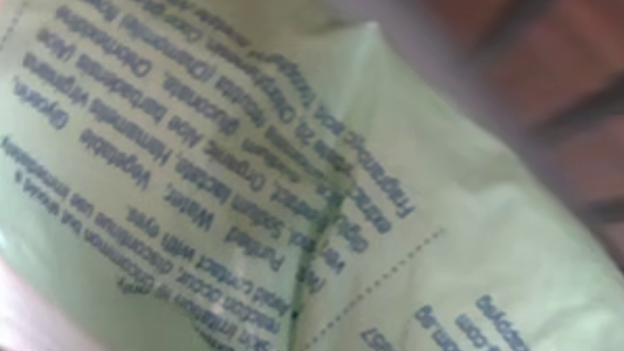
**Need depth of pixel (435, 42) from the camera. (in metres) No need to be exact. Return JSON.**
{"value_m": 0.26}

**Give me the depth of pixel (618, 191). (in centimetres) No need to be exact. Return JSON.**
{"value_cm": 21}

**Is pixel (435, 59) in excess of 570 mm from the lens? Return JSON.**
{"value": false}

